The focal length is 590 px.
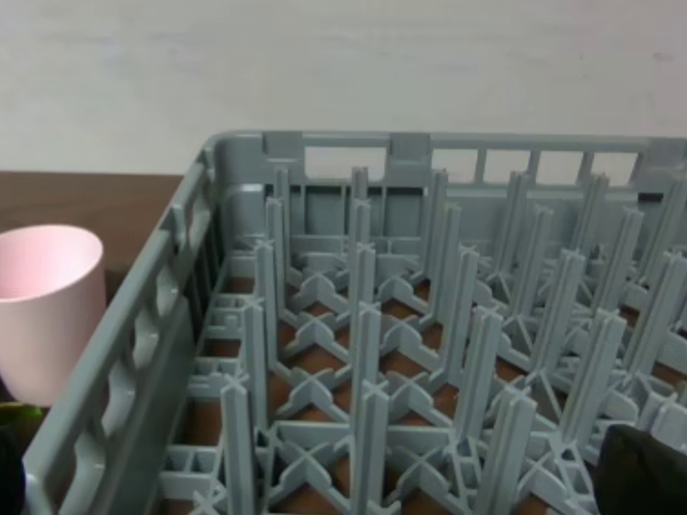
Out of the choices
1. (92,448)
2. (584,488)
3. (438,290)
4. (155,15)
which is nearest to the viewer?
(92,448)

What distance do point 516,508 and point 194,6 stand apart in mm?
483

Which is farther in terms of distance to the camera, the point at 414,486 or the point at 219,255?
the point at 219,255

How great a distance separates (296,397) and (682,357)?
0.23 metres

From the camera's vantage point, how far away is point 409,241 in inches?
17.83

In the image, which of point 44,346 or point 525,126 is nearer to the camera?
point 44,346

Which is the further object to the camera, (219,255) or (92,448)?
(219,255)

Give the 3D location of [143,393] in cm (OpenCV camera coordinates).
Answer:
(-8.9, 6.1, 25.6)

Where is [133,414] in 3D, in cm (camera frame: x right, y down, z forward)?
(-8.9, 6.6, 24.3)

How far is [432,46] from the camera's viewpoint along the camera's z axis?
0.55 m

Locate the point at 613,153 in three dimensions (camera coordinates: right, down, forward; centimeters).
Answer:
(19.1, -7.4, 43.7)

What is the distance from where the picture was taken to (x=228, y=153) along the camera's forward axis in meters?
0.42

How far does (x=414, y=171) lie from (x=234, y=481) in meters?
0.27

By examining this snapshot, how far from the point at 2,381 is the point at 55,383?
0.04 meters

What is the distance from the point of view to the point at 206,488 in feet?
0.88

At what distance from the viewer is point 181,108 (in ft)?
1.90

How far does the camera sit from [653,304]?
1.094 ft

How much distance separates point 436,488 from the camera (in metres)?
0.28

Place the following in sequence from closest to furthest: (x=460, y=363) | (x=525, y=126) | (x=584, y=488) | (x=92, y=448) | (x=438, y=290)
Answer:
(x=92, y=448) → (x=584, y=488) → (x=460, y=363) → (x=438, y=290) → (x=525, y=126)

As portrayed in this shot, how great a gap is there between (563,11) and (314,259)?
1.046 feet

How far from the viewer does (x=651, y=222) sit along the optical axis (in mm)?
441

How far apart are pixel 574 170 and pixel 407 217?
0.614ft

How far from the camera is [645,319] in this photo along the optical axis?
1.116 ft
